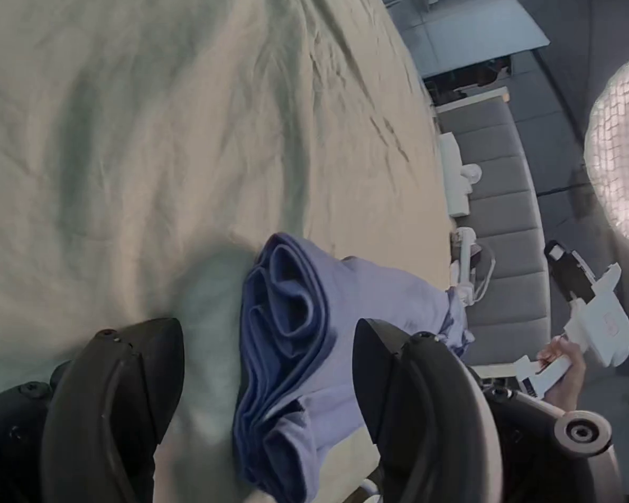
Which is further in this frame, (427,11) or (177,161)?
(427,11)

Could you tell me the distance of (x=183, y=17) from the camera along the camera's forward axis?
10.1 cm

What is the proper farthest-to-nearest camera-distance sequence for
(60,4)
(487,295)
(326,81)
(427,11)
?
(427,11) > (487,295) > (326,81) > (60,4)

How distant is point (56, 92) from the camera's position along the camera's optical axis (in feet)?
0.197

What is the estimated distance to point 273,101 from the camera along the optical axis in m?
0.161

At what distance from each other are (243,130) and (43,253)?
0.357ft

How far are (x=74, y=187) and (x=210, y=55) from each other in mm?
93

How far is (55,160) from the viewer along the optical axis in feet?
0.212

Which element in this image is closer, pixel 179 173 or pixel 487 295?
pixel 179 173

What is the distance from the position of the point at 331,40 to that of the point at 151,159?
24.7cm

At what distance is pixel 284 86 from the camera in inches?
6.71

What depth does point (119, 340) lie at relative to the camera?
7.6 centimetres

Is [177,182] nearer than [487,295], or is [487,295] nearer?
[177,182]

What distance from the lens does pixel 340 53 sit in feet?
0.867

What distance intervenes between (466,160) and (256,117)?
126.7 cm

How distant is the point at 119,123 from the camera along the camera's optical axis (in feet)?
0.269

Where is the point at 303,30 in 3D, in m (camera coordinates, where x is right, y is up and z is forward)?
(-0.004, 0.179, 0.200)

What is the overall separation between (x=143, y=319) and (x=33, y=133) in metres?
0.072

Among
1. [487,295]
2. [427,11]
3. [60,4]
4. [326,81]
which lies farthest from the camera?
[427,11]

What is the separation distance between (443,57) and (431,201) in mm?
2812

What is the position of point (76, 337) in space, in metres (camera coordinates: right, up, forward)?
(-0.071, -0.031, 0.072)

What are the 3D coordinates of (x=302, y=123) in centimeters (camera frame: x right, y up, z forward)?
(-0.7, 8.3, 18.3)

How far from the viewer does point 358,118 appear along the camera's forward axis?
283 millimetres
